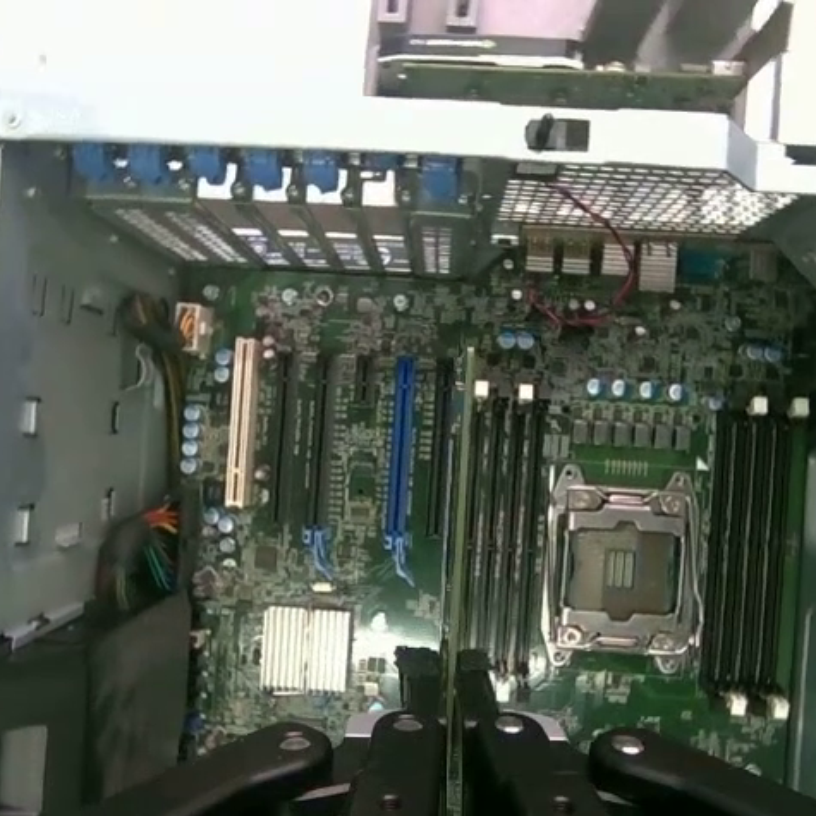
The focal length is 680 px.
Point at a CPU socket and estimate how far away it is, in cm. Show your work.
Position in the image: (621, 591)
Opposite edges: (618, 651), (625, 488)
Apparent size = sqrt((625 - 618)**2 + (651 - 488)**2) = 163 px
True size ~ 8.3 cm
Distance from the camera = focal length * true size / apparent size = 680 * 8.3 / 163 = 34.6 cm
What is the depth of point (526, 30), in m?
0.360
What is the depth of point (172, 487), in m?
0.354
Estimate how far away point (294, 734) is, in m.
0.094
